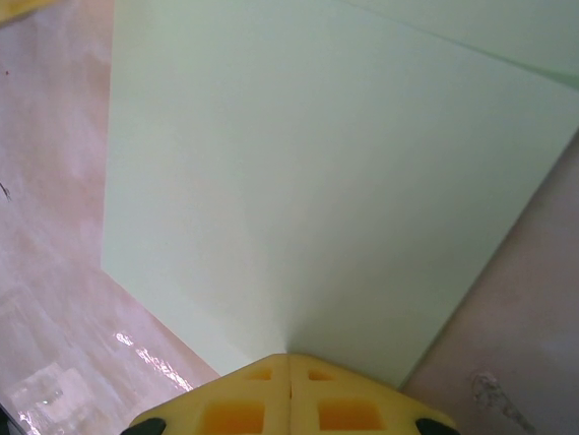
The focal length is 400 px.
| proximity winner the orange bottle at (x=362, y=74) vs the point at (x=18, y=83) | orange bottle not visible |
| the point at (x=161, y=201) observed depth | 4.1 inches |
